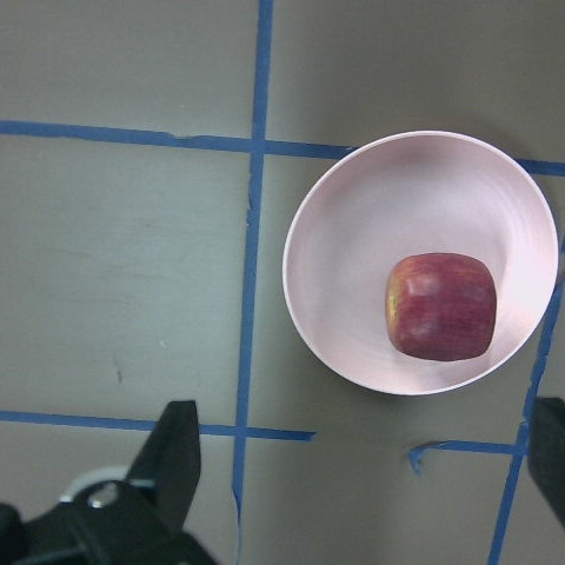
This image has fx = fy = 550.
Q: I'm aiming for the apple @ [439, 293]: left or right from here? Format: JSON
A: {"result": "right"}
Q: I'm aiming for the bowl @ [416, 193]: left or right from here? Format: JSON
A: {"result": "right"}
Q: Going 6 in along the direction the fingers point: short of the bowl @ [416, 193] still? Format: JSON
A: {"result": true}
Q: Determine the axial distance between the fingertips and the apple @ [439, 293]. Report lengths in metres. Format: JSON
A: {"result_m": 0.20}
